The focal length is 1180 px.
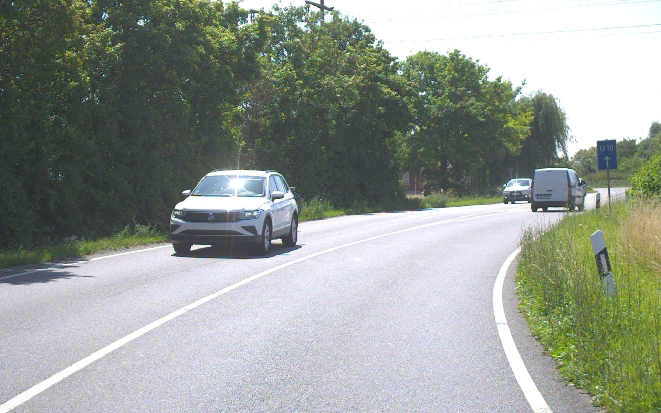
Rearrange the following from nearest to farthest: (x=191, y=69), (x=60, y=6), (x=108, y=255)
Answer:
(x=108, y=255) → (x=60, y=6) → (x=191, y=69)

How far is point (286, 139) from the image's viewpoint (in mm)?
44234

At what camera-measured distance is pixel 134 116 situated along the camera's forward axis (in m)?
29.6

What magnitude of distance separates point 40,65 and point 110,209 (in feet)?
18.6

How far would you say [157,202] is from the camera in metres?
30.9

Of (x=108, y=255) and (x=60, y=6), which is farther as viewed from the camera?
(x=60, y=6)

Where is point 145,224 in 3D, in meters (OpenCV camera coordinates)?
(-3.98, 0.48, 25.71)

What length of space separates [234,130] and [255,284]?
2045cm

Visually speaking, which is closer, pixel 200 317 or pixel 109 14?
pixel 200 317

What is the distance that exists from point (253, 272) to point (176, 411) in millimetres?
10812

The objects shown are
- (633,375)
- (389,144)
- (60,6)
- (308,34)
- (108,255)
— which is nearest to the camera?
(633,375)

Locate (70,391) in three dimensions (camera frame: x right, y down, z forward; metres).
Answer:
(-1.85, 1.35, 8.46)

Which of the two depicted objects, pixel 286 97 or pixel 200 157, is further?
pixel 286 97

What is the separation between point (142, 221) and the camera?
97.7ft

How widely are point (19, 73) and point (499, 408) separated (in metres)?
18.2

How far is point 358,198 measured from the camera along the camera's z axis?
169ft

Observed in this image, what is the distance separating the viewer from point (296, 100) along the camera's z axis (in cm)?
4498

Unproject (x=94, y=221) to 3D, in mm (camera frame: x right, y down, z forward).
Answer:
(-5492, 444, 27744)

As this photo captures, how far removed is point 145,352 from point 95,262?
10191 millimetres

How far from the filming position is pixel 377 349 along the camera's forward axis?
10.8m

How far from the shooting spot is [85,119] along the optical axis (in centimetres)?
2721

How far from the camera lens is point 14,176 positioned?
77.9 feet

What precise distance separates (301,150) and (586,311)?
37.1 meters
